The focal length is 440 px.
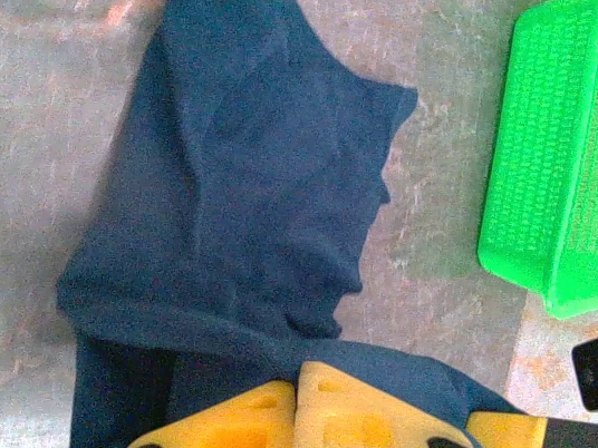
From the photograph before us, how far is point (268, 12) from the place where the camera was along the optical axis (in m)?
0.25

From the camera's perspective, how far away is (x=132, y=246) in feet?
0.74

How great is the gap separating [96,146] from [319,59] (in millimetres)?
162

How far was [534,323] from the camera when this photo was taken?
66.4 centimetres

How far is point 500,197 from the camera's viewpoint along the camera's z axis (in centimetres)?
49.4

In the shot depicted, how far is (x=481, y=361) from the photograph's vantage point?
1.916 feet

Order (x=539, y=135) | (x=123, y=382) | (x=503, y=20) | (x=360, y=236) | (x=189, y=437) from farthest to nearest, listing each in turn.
(x=503, y=20), (x=539, y=135), (x=360, y=236), (x=123, y=382), (x=189, y=437)

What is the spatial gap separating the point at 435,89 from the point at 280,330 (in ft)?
0.90

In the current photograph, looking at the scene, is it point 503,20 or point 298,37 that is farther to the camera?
point 503,20

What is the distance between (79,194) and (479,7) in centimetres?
43.1

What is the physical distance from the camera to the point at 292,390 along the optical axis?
81 millimetres

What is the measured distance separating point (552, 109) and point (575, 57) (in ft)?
0.17

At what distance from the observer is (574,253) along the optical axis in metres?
0.62

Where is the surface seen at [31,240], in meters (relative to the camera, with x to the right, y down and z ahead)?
(-0.129, 0.008, 0.207)

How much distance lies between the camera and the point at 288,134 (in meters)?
0.28

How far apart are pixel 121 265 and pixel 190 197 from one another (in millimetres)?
51

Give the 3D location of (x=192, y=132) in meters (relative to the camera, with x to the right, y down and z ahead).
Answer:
(-0.057, -0.049, 0.234)

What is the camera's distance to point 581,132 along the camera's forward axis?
41.7 cm

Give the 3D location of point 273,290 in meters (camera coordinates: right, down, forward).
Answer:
(-0.017, 0.045, 0.296)

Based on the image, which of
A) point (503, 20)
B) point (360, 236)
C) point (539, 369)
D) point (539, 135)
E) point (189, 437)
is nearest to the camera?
point (189, 437)

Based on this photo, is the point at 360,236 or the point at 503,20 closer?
the point at 360,236

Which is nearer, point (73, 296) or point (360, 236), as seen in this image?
point (73, 296)

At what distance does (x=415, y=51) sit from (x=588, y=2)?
0.19 m
